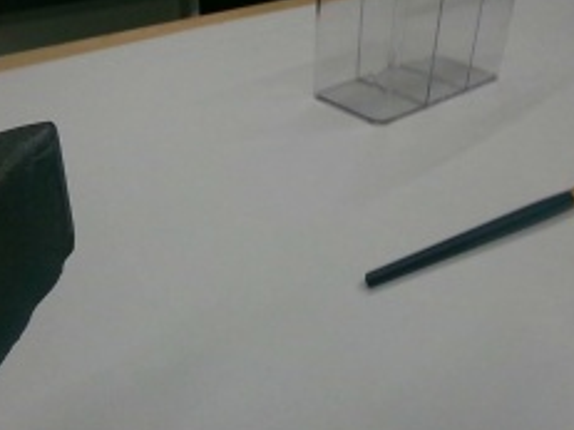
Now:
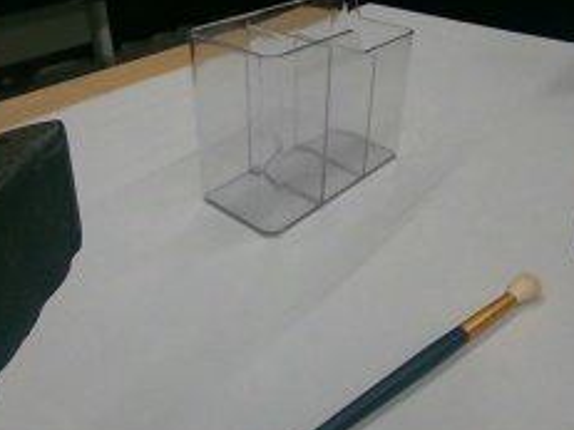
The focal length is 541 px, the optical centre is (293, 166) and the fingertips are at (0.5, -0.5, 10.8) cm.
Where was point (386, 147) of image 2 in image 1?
[488, 71]
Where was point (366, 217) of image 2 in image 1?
[467, 123]
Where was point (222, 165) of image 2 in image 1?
[332, 74]
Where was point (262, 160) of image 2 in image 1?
[371, 72]
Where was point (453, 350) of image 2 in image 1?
[555, 211]
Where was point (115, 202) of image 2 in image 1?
[231, 94]
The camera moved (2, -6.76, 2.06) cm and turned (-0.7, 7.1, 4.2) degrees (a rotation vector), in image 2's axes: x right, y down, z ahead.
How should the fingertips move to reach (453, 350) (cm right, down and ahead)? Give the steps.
Same point in image 1: (555, 211)
Lens distortion: small
Without the rotation = (555, 211) rotated by (0.7, -7.1, -4.2) degrees = (479, 186)
Disparity in y = 186 - 350 = -164 px
Pixels from centre = 186 - 166 = 20 px
Depth = (focal length * move down - pixels from centre * move ahead) / disparity = (541 * (-6.76) - 20 * 2.06) / (-164) = (-3657.16 - 41.2) / (-164) = -3698.36 / (-164) = 22.6 cm
Right of the camera = (x - centre x) * depth / focal length = (453 - 293) * 22.6 / 541 = 6.7 cm
Down from the camera = (y - centre y) * depth / focal length = (350 - 166) * 22.6 / 541 = 7.7 cm
From the fingertips = (right, down, depth) - fingertips = (6.7, 7.7, 22.6) - (0.5, -0.5, 10.8) = (6.2, 8.2, 11.8) cm
Is that point where the fingertips would close? no
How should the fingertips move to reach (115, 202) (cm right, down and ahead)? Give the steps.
Same point in image 1: (231, 94)
Lens distortion: small
Without the rotation = (231, 94) rotated by (0.7, -7.1, -4.2) degrees = (156, 93)
Disparity in y = 93 - 202 = -109 px
Pixels from centre = 93 - 166 = -73 px
Depth = (focal length * move down - pixels from centre * move ahead) / disparity = (541 * (-6.76) - (-73) * 2.06) / (-109) = (-3657.16 - (-150.38)) / (-109) = -3506.78 / (-109) = 32.2 cm
Right of the camera = (x - centre x) * depth / focal length = (115 - 293) * 32.2 / 541 = -10.6 cm
Down from the camera = (y - centre y) * depth / focal length = (202 - 166) * 32.2 / 541 = 2.1 cm
From the fingertips = (right, down, depth) - fingertips = (-10.6, 2.1, 32.2) - (0.5, -0.5, 10.8) = (-11.1, 2.6, 21.4) cm
Is that point where the fingertips would close? no
